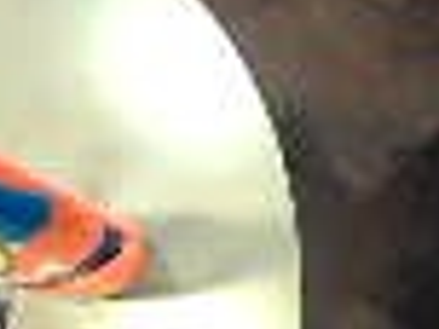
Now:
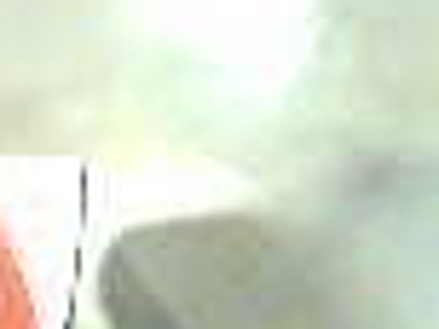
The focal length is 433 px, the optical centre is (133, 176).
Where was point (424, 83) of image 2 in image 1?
[102, 147]
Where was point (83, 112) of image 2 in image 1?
out of view
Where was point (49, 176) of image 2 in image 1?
out of view
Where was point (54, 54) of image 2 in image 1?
out of view
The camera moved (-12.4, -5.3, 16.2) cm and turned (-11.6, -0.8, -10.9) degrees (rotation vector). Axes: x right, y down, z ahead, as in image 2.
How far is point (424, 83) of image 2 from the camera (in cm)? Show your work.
Same point in image 1: (102, 147)
Lens distortion: too large to triangulate
Estimated depth ~ 15.2 cm
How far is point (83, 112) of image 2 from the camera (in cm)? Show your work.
Same point in image 1: out of view, so can't triangulate
Estimated depth ~ 22.5 cm
